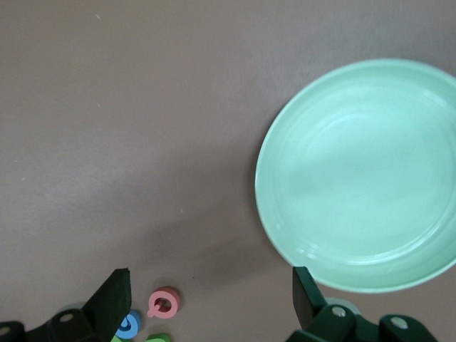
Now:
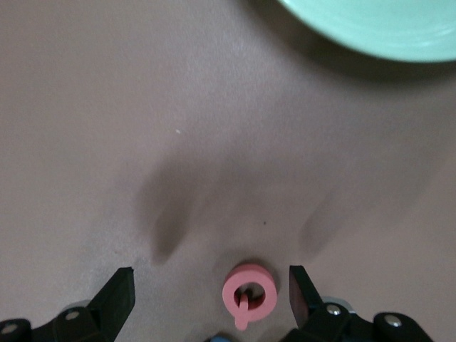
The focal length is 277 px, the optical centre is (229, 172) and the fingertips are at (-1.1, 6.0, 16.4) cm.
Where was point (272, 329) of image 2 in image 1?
[163, 325]
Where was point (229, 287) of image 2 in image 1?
[155, 295]
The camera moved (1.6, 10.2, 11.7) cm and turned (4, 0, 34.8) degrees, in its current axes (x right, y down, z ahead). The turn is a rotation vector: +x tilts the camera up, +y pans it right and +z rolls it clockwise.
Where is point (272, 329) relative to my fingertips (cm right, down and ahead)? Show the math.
Match in image 1: (163, 325)
Lens distortion: small, but there's too little parallax to triangulate reliably
Depth ≈ 17.5 cm
Right of the camera ≈ 2.7 cm
Down from the camera ≈ 10.1 cm
Offset = (right, down, depth) - fingertips = (2.7, 10.1, 17.5) - (-1.1, 6.0, 16.4) = (3.8, 4.1, 1.1) cm
Would the fingertips close on that exact spot? no
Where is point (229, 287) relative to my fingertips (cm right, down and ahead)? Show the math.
Match in image 1: (155, 295)
Lens distortion: small
Without the rotation = (155, 295) rotated by (-4, 0, -34.8) degrees = (245, 339)
Parallax in y = 339 - 287 = 52 px
Pixels from centre = 339 - 172 = 167 px
Depth = (focal length · move down - pixels from centre · move ahead) / parallax = (277 · 10.2 - 167 · 11.7) / 52 = (2825.4 - 1953.9) / 52 = 871.5 / 52 = 16.8 cm
Right of the camera = (x - centre x) · depth / focal length = (229 - 229) · 16.8 / 277 = 0.0 cm
Down from the camera = (y - centre y) · depth / focal length = (287 - 172) · 16.8 / 277 = 7.0 cm
Offset = (right, down, depth) - fingertips = (0.0, 7.0, 16.8) - (-1.1, 6.0, 16.4) = (1.1, 1.0, 0.4) cm
Would the fingertips close on that exact spot? maybe
